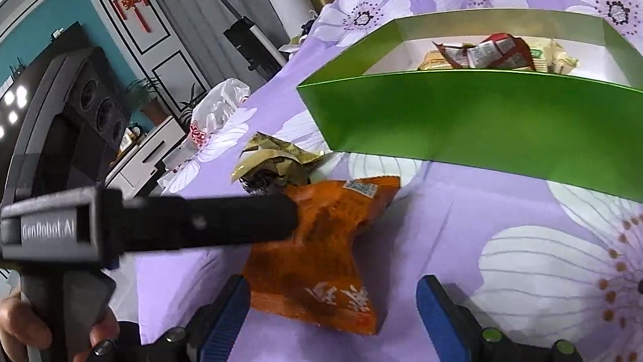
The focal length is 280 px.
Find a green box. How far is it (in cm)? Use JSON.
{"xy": [491, 124], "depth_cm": 13.7}
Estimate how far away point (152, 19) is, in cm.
154.4
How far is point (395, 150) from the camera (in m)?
0.206
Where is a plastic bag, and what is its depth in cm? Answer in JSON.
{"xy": [217, 106], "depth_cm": 76.8}
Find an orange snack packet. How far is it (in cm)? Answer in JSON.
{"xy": [315, 255], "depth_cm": 12.7}
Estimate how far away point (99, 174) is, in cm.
12.1
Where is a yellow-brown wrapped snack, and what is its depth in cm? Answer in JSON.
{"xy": [275, 161], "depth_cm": 20.5}
